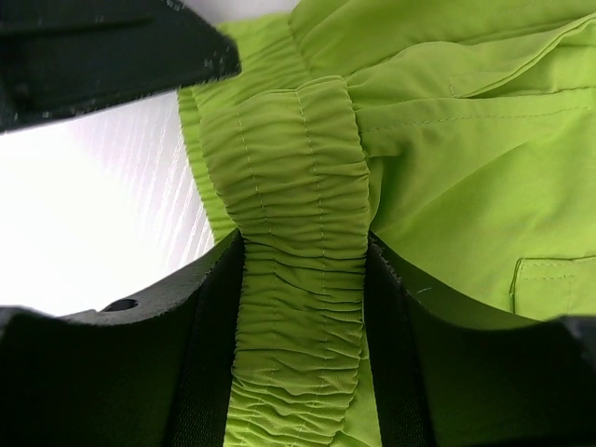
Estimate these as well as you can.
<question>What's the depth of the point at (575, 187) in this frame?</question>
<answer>That's 165 mm.</answer>
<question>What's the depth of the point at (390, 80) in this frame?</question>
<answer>That's 150 mm.</answer>
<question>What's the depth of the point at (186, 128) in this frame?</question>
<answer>That's 169 mm.</answer>
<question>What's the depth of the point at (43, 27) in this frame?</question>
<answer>That's 119 mm.</answer>
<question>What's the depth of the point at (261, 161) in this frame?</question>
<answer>That's 132 mm.</answer>
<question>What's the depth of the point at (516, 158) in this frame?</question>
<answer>That's 163 mm.</answer>
